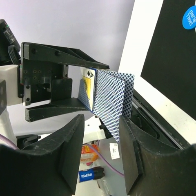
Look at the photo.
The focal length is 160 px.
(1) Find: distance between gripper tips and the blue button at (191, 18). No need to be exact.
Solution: 0.35 m
